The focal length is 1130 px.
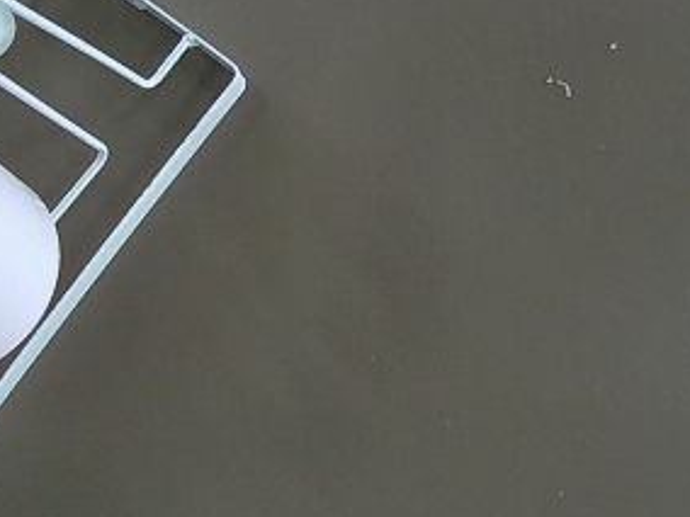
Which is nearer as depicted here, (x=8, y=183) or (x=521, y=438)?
(x=8, y=183)

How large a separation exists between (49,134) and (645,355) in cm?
25.0

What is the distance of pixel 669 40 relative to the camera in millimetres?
443

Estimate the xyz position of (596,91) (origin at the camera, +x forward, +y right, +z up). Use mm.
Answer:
(443, 100, 67)

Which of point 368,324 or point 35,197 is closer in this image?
point 35,197

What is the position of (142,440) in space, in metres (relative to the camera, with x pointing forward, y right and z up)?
(0.440, -0.077, -0.070)

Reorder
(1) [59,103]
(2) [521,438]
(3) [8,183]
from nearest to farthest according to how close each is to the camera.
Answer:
(3) [8,183]
(2) [521,438]
(1) [59,103]

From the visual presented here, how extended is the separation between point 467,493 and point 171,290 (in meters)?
0.139

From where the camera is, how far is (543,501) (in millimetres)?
423

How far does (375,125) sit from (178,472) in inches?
6.08

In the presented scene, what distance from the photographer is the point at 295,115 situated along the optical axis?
45.2cm

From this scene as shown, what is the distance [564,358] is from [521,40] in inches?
5.04

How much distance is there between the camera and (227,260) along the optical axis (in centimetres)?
44.7

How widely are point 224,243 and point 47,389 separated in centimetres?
8.8

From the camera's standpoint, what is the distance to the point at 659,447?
42.2 cm

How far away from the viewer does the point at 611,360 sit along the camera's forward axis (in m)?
0.428

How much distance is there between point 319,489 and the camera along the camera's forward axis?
1.416 feet

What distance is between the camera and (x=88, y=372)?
0.446 m

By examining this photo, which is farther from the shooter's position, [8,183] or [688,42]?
[688,42]

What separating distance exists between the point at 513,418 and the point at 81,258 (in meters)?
0.179

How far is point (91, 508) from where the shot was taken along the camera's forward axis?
1.438 feet

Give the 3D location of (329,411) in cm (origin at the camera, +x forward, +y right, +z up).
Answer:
(43.5, -0.6, -5.8)

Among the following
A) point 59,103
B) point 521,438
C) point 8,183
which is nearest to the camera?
point 8,183
